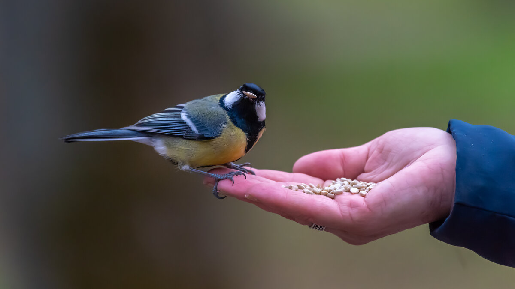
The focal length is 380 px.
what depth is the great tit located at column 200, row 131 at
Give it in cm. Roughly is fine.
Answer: 25cm
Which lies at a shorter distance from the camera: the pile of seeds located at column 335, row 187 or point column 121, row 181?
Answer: the pile of seeds located at column 335, row 187
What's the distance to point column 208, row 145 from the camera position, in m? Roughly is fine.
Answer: 0.25m
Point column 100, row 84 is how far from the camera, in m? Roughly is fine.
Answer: 0.34m
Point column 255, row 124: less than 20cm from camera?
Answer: nope
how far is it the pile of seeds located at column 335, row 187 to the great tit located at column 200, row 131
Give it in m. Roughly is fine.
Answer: 0.10m
